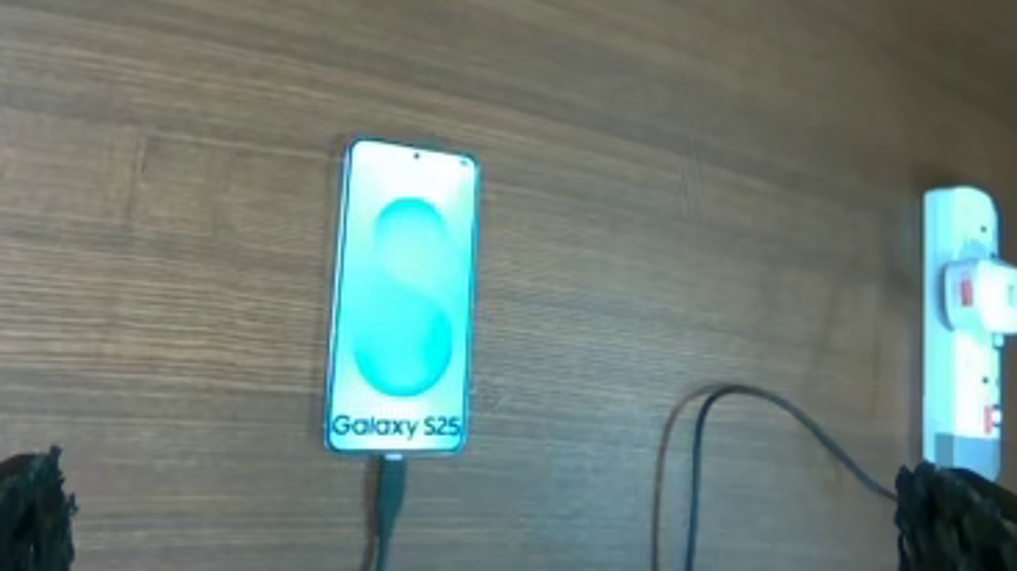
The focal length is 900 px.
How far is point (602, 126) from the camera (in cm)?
51.6
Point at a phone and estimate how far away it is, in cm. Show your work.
Pixel: (405, 250)
Endpoints: (395, 451), (408, 144)
Size in the image = √((408 − 395)² + (451 − 144)²) = 307 px
True size ≈ 14.6 cm
Distance from the camera = focal length × true size / size in the image = 900 × 14.6 / 307 = 42.8 cm
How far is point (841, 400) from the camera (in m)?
0.58
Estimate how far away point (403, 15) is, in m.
0.46
